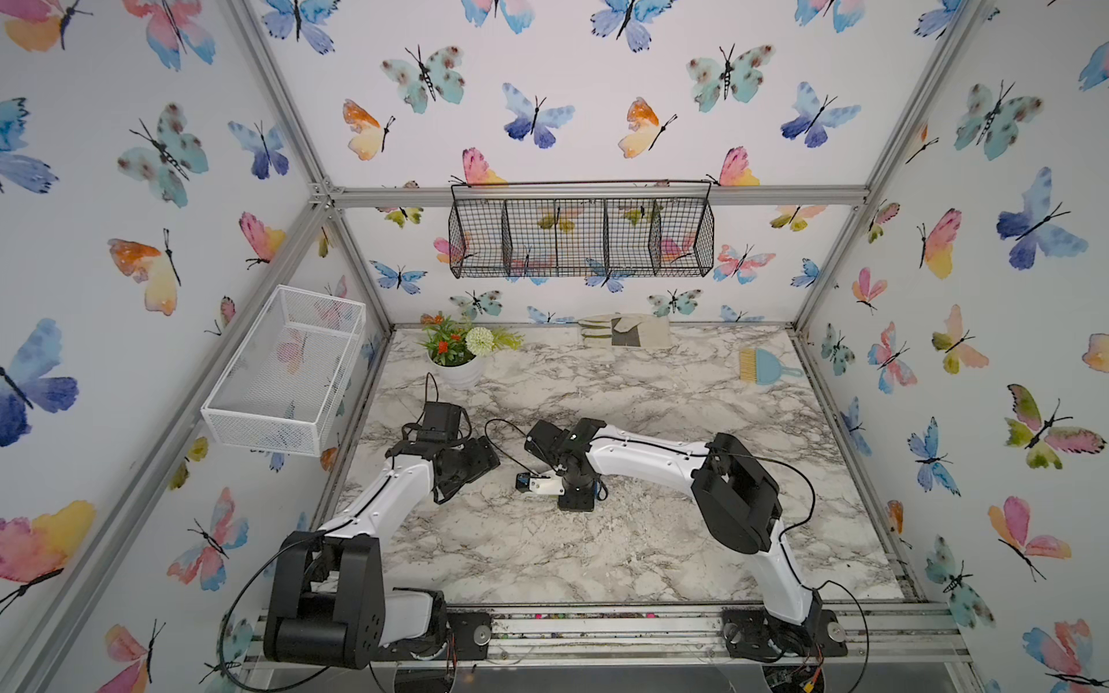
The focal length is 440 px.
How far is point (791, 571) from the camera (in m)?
0.593
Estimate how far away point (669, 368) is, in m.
1.141
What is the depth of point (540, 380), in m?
1.118
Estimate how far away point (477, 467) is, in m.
0.803
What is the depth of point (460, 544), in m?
0.859
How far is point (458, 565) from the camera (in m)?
0.834
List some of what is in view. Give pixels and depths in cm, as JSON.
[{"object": "potted plant white pot", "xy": [468, 373], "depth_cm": 104.7}, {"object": "work glove beige grey", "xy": [644, 330], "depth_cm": 122.5}, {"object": "aluminium rail front", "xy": [695, 630], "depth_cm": 76.6}]
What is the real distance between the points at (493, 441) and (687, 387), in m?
0.497
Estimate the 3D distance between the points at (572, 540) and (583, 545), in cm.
2.3
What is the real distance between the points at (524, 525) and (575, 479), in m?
0.191
